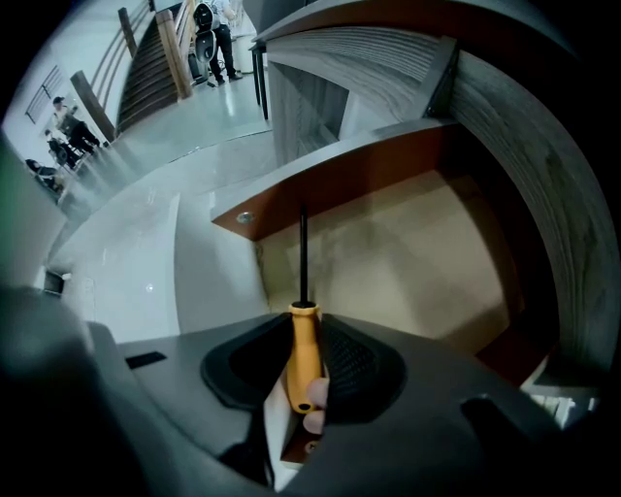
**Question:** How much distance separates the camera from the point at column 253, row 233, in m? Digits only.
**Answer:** 0.128

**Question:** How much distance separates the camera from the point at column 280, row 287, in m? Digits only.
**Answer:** 0.125

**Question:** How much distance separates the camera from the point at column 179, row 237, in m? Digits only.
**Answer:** 0.065

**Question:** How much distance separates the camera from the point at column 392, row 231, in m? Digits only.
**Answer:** 0.108

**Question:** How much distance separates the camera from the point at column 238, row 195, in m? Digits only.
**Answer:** 0.090

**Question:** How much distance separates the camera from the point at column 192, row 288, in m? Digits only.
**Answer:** 0.064

